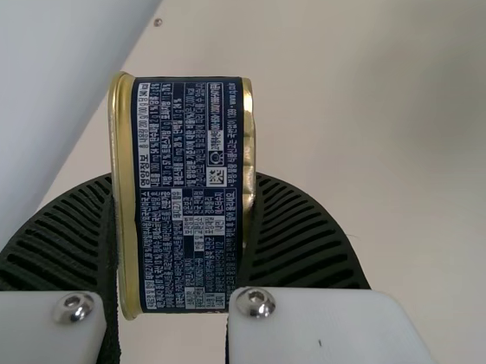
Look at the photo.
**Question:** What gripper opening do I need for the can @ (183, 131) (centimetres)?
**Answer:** around 4.7 cm

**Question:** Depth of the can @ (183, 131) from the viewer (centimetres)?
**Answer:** around 11.0 cm

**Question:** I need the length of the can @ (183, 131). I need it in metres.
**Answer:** around 0.080 m

